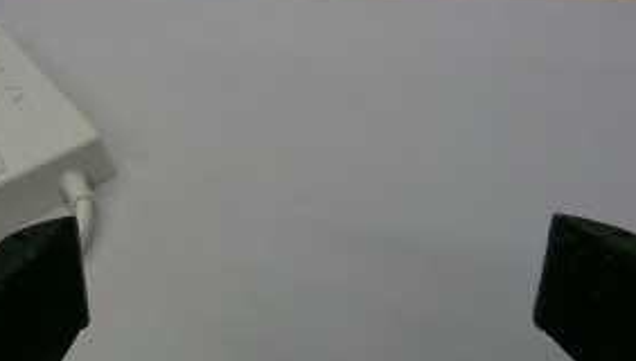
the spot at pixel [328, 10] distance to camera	14.5 inches
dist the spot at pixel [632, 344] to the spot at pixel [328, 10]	12.9 inches
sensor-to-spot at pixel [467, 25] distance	13.1 inches
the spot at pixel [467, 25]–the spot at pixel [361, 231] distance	7.6 inches
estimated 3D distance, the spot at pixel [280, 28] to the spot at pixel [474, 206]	8.1 inches
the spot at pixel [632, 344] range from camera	3.1 inches
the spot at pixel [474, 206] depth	8.2 inches
